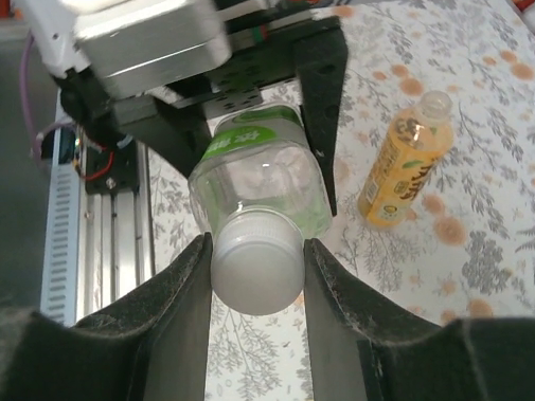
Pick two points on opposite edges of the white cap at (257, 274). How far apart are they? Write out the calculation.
Physical size ≈ 3.7 cm
Endpoints: (257, 208), (257, 315)
Apparent size = 315 - 208 = 107 px
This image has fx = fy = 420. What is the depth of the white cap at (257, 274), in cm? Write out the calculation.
Depth = focal length * physical size / apparent size = 420 * 3.7 / 107 = 14.5 cm
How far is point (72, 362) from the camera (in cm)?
4.4
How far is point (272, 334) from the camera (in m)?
0.469
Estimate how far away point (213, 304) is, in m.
0.486
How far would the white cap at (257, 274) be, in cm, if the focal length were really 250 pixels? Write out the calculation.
Depth = focal length * physical size / apparent size = 250 * 3.7 / 107 = 8.6 cm
